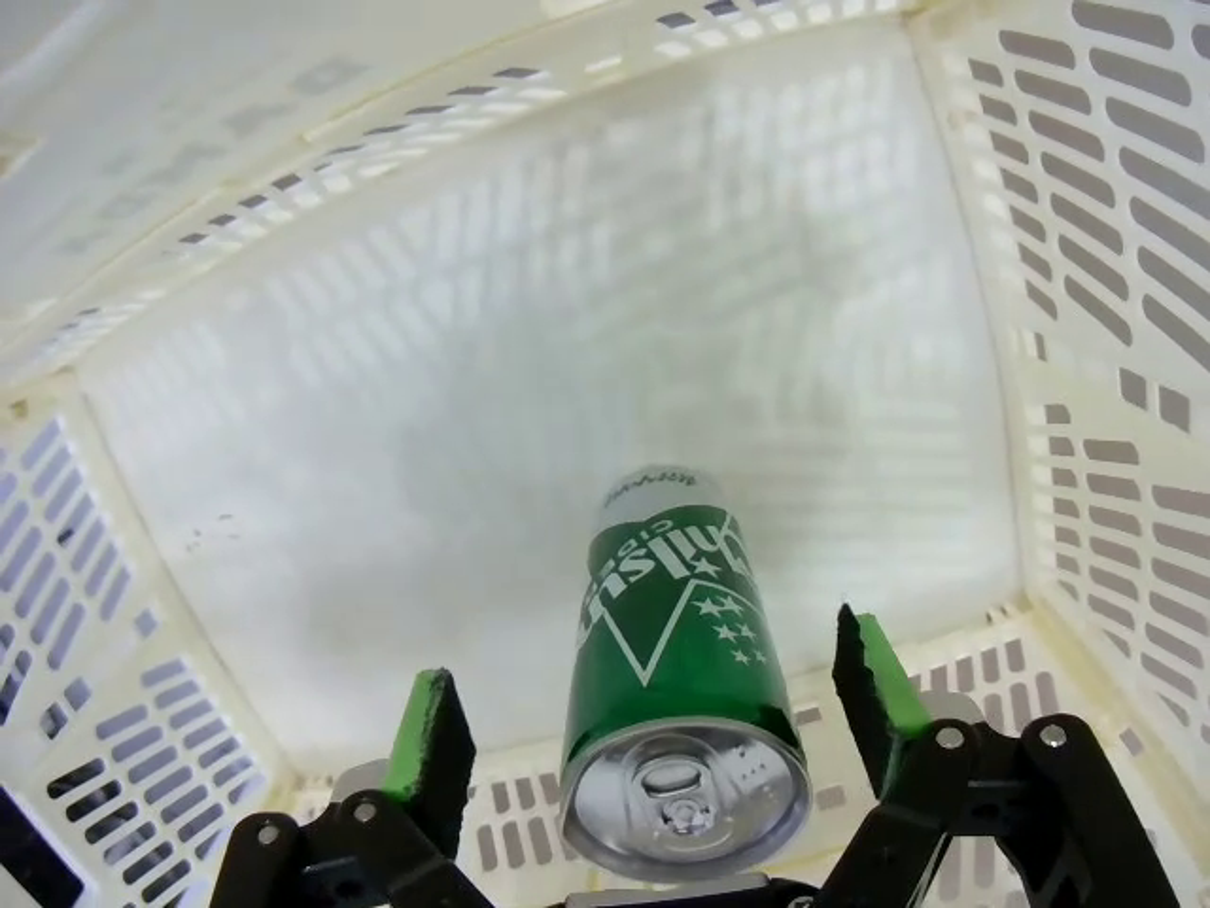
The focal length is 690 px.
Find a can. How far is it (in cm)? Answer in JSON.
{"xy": [687, 785], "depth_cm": 12.5}
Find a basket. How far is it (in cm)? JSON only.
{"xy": [371, 275], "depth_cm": 21.9}
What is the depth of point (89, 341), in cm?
21.7
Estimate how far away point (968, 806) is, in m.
0.09
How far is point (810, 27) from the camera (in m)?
0.18
